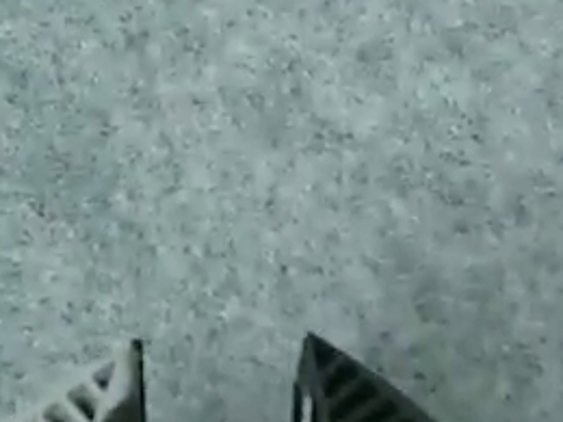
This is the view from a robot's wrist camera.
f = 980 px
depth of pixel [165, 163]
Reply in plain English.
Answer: Roughly 190 millimetres from the viewpoint.
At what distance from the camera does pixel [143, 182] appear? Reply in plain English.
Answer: It's 187 millimetres away.
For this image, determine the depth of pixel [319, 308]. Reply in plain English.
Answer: Roughly 188 millimetres from the viewpoint.
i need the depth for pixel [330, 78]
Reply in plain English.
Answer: Roughly 205 millimetres.
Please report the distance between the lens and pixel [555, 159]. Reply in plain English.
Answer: Roughly 214 millimetres.
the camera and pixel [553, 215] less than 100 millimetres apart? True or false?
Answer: false
